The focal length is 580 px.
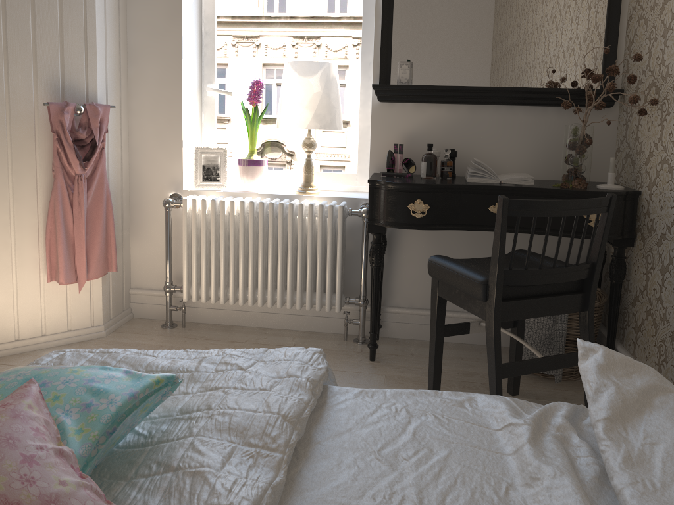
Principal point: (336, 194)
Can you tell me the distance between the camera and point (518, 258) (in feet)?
7.19

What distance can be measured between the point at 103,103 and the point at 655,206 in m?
2.40

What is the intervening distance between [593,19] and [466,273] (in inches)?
56.9

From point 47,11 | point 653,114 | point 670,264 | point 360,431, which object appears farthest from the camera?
point 47,11

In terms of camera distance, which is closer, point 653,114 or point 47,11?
point 653,114

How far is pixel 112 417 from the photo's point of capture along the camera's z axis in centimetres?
89

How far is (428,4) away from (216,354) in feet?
6.48

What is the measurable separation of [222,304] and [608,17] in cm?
223

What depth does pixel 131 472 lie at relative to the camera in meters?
0.93

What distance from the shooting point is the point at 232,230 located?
279cm

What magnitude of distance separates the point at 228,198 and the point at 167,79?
2.24 feet

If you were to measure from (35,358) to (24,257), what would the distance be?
0.44 metres

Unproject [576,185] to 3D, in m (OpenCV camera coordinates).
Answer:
(0.98, -0.04, 2.38)

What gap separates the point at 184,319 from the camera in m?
2.95

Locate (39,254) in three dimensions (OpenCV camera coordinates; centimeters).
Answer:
(-133, 27, 260)

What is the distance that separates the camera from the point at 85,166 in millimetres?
2630

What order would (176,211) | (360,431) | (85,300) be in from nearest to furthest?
1. (360,431)
2. (85,300)
3. (176,211)

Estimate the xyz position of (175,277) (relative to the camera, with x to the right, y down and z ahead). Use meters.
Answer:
(-0.84, 0.43, 3.03)

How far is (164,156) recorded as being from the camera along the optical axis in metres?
2.96

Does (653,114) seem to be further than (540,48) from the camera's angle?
No

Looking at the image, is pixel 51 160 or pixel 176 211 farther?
pixel 176 211

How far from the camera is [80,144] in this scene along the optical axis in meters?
2.64

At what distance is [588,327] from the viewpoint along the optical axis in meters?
1.96
